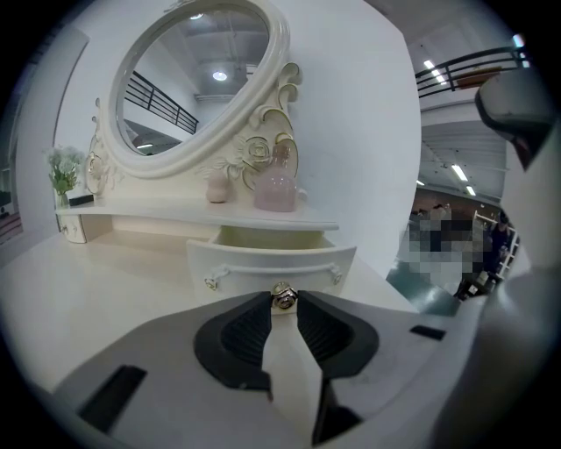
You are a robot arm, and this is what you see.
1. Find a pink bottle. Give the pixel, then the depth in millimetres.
<278, 184>, 200 millimeters
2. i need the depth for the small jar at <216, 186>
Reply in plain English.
Seen from the camera, the small jar at <216, 186> lies at a depth of 207 millimeters.
